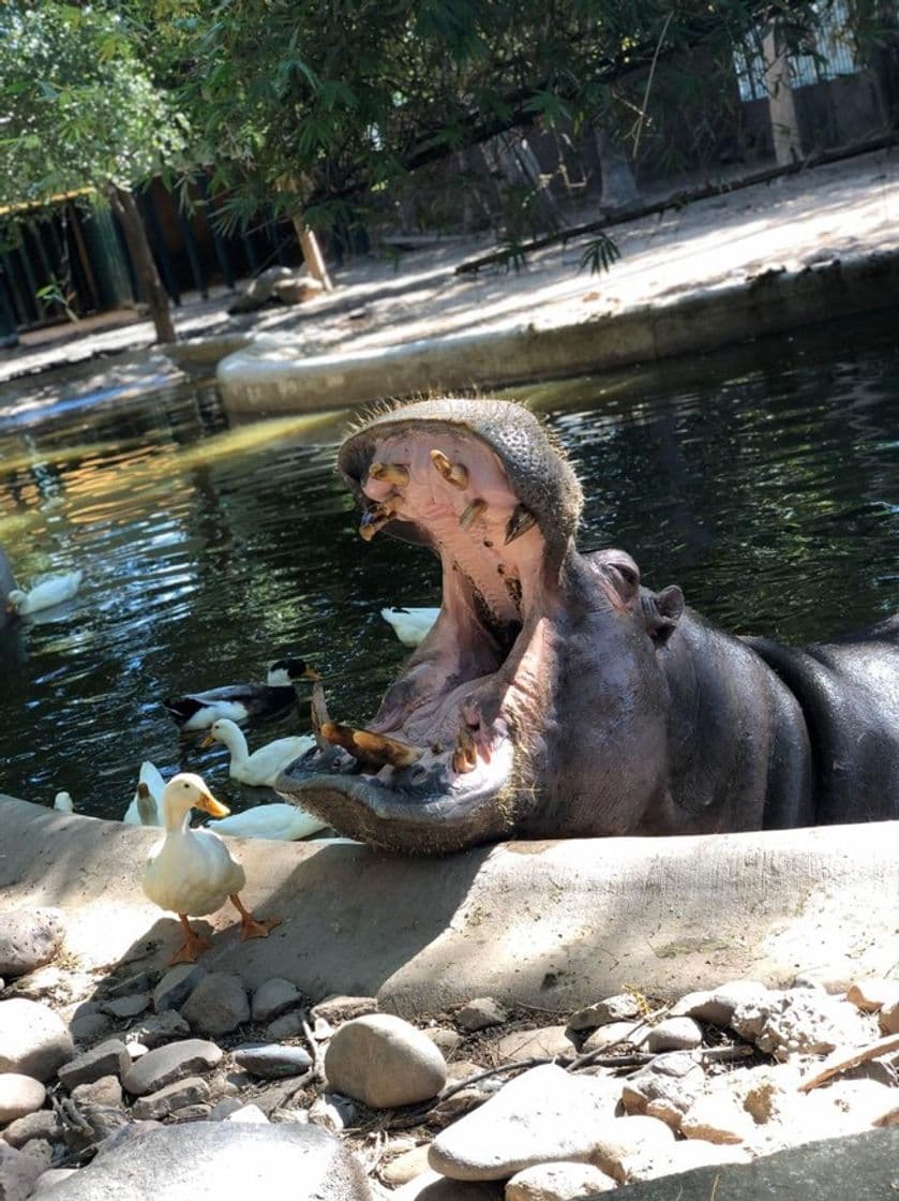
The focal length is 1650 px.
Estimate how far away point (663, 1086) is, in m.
2.402
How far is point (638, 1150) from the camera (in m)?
2.248
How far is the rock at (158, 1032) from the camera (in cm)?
313.9
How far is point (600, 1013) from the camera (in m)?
2.771
